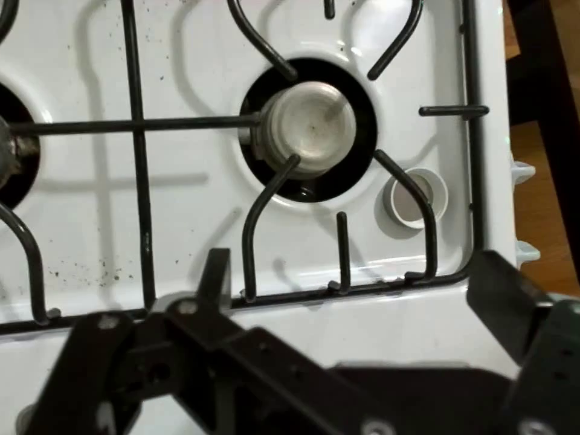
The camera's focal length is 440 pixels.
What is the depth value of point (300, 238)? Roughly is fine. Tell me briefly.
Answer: Close to 32 centimetres.
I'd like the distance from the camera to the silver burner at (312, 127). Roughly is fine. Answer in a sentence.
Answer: It's roughly 30 centimetres from the lens.
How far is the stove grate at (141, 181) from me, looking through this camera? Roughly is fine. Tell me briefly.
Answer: Close to 29 centimetres.
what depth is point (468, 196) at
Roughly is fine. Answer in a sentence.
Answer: It's roughly 33 centimetres from the lens.
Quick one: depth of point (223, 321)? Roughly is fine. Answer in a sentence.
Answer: Point (223, 321) sits about 11 centimetres away.
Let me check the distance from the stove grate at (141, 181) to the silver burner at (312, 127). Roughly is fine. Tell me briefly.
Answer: Roughly 12 centimetres in a straight line.
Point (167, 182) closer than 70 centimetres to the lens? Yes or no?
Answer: yes
